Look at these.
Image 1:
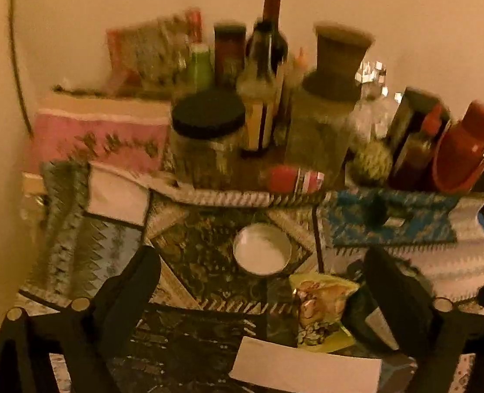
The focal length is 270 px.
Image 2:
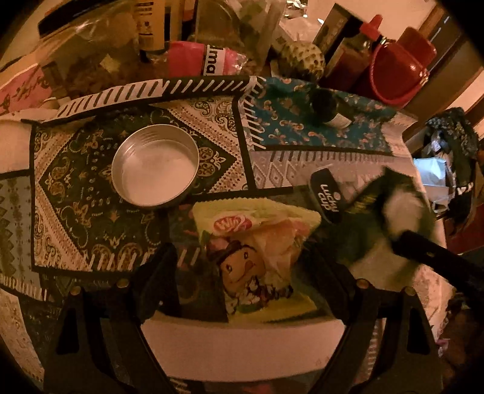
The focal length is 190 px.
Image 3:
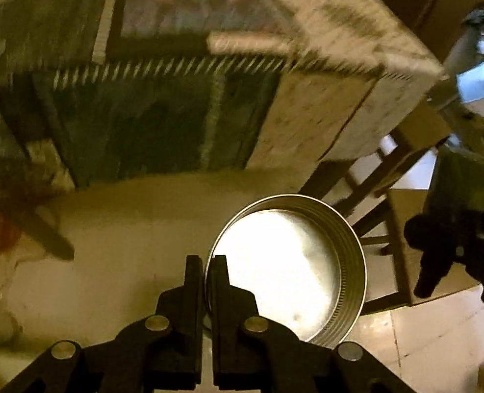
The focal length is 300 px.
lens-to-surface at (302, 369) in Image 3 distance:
6.3 centimetres.
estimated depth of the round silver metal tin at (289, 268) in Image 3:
13.8 centimetres.
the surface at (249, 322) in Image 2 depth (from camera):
11.5 centimetres.
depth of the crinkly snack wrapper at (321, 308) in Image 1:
26.1 centimetres.
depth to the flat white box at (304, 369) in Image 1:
22.8 centimetres.
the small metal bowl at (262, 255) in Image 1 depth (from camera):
32.4 centimetres.
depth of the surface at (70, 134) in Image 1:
35.3 centimetres.
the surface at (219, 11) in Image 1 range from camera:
47.1 centimetres.
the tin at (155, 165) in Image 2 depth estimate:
13.8 centimetres.
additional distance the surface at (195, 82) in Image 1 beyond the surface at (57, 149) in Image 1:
11.1 centimetres.
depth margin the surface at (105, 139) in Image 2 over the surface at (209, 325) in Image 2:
3.4 centimetres.
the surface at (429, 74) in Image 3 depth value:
34.2 centimetres.
